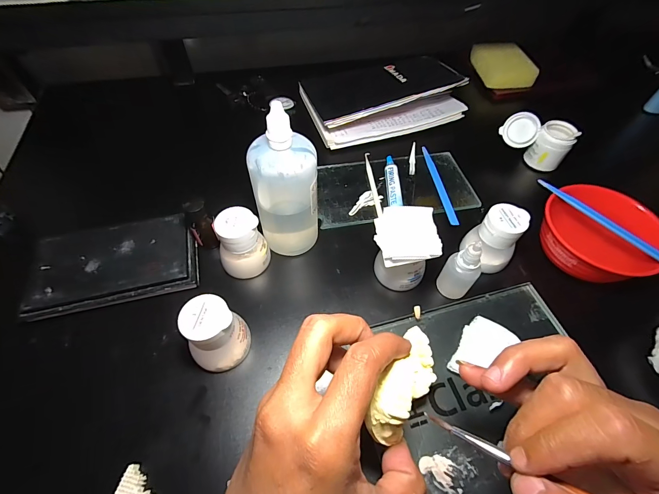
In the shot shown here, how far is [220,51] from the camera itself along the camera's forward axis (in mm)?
547

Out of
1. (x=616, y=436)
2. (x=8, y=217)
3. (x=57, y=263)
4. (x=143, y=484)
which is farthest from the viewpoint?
(x=8, y=217)

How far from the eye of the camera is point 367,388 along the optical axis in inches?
6.16

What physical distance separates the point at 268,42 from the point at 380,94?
24.7 centimetres

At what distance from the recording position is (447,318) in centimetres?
30.4

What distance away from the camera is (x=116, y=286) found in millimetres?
302

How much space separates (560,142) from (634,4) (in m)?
0.39

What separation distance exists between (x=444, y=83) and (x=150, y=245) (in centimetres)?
42.0

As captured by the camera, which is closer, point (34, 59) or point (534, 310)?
point (534, 310)

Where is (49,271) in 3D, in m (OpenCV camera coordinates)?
(-0.268, 0.023, 0.309)

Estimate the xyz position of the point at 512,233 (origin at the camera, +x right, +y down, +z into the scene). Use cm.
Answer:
(16.9, -1.2, 29.8)

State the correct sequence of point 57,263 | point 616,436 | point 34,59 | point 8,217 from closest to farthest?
1. point 616,436
2. point 57,263
3. point 8,217
4. point 34,59

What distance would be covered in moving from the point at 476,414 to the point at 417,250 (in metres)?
0.14

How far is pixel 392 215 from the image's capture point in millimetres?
298

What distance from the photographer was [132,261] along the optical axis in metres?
0.32

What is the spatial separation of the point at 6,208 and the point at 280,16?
479mm

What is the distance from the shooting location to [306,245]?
358 mm

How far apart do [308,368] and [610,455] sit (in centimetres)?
12.9

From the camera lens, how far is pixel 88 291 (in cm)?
29.9

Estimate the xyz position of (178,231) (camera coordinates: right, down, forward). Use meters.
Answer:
(-0.160, -0.016, 0.342)

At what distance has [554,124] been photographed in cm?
42.1

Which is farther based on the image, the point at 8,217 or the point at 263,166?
the point at 8,217

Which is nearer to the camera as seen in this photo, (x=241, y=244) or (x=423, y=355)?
(x=423, y=355)
